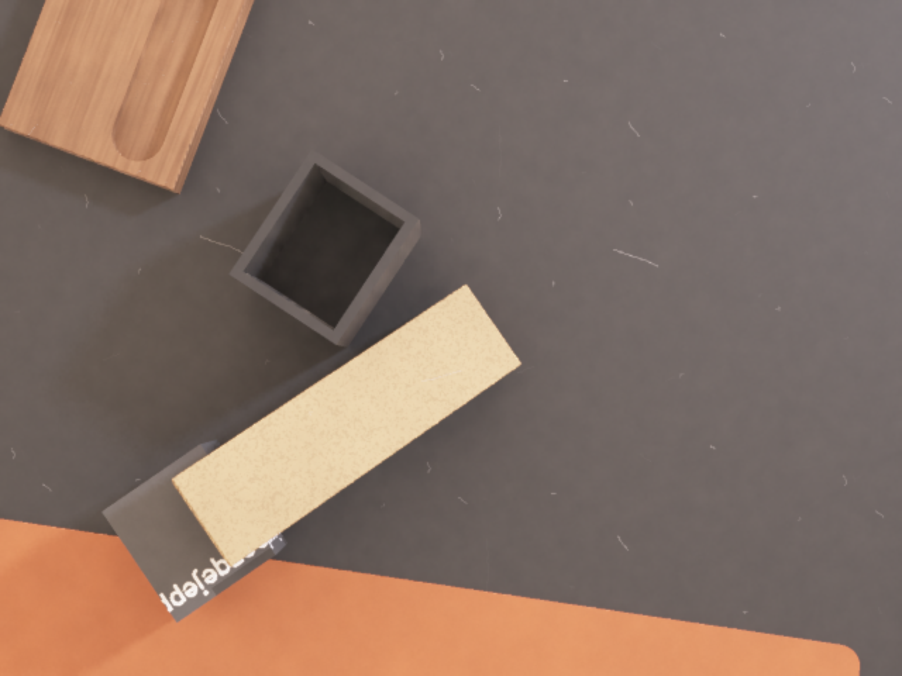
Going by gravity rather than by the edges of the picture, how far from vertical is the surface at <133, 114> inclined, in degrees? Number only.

90

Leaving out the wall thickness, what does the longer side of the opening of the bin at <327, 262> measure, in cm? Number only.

6.3

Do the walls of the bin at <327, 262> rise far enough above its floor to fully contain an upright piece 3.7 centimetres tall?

yes

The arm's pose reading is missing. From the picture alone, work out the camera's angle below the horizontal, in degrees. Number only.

88

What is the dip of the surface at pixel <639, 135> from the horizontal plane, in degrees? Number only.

0

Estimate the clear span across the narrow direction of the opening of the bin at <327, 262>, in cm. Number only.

5.2

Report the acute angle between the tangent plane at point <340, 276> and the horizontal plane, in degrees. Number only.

0

